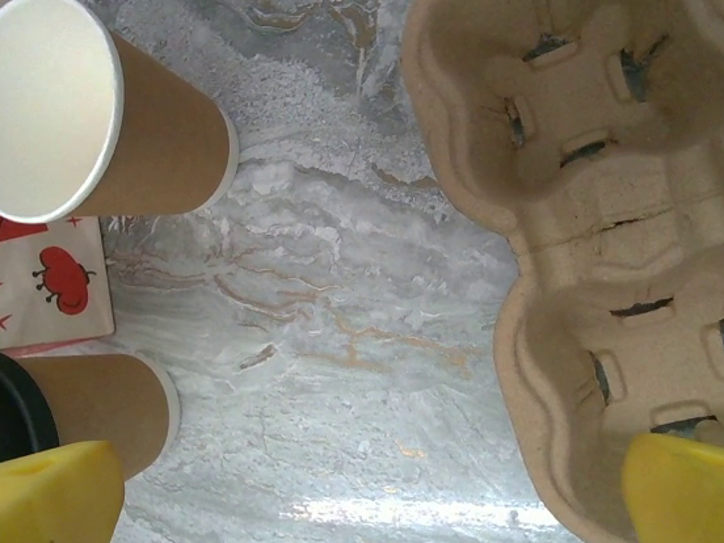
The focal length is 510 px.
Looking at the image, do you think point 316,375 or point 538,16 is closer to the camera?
point 538,16

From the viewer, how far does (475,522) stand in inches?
8.84

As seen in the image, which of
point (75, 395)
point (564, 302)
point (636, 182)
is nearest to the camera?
point (636, 182)

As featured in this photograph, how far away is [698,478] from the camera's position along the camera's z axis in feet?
0.242

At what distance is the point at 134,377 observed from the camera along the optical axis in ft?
0.867

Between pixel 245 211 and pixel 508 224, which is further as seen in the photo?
pixel 245 211

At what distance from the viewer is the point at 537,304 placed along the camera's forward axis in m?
0.170

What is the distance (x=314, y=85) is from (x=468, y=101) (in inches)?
3.98

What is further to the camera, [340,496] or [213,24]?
[213,24]

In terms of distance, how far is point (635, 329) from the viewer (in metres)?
0.191

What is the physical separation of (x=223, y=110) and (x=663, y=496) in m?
0.253

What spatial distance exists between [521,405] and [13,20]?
0.241 metres

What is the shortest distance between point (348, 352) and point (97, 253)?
0.163 metres

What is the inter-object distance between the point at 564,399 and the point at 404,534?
11.5cm

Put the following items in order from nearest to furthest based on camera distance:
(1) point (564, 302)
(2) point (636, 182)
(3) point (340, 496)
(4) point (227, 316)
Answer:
(2) point (636, 182)
(1) point (564, 302)
(3) point (340, 496)
(4) point (227, 316)

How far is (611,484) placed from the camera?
0.575 feet

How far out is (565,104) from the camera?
201 mm

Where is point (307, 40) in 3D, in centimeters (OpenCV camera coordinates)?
(-2.7, -11.6, 25.5)

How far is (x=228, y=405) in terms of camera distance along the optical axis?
272mm

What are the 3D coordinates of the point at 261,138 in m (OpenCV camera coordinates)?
(-0.052, -0.069, 0.265)

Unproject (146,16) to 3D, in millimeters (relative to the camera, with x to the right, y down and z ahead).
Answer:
(-124, -147, 293)

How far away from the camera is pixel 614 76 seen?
193 millimetres

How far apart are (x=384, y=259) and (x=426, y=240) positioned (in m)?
0.022
